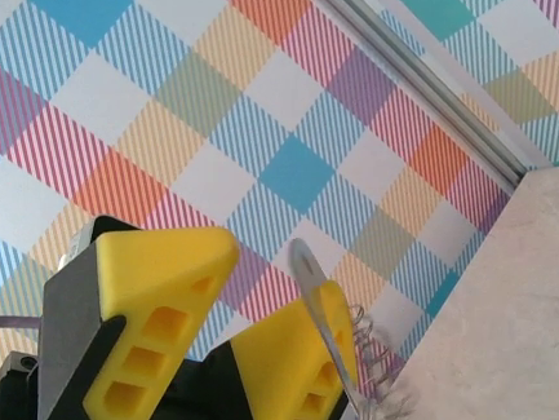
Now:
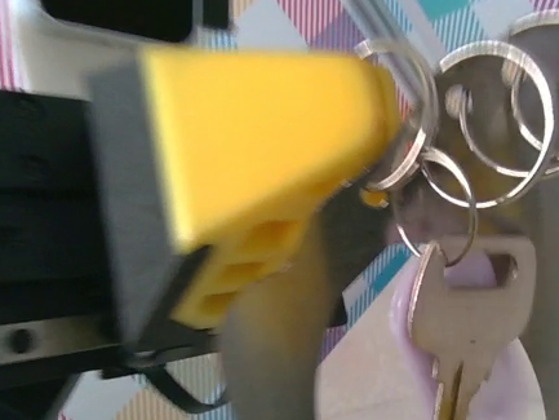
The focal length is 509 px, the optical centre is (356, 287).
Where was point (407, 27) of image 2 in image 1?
[420, 51]
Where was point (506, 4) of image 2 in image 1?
[512, 11]
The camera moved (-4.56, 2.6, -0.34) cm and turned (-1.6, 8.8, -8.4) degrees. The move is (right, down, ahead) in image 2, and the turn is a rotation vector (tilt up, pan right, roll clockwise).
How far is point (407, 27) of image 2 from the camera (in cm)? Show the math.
In image 1: (420, 51)
Lens distortion: small
Corrected for the turn = (420, 51) rotated by (1.6, -8.8, 8.4) degrees = (377, 43)
Parallax in x = 377 - 407 = -30 px
Pixels from centre = 377 - 356 = 21 px
Depth = (focal length * move right - pixels from centre * move ahead) / parallax = (509 * (-4.56) - 21 * (-0.34)) / (-30) = (-2321.04 - (-7.14)) / (-30) = -2313.9 / (-30) = 77.1 cm
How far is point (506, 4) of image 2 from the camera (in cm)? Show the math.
In image 1: (512, 11)
Lens distortion: small
Corrected for the turn = (512, 11) rotated by (1.6, -8.8, 8.4) degrees = (470, 24)
Parallax in x = 470 - 506 = -36 px
Pixels from centre = 470 - 356 = 114 px
Depth = (focal length * move right - pixels from centre * move ahead) / parallax = (509 * (-4.56) - 114 * (-0.34)) / (-36) = (-2321.04 - (-38.76)) / (-36) = -2282.28 / (-36) = 63.4 cm
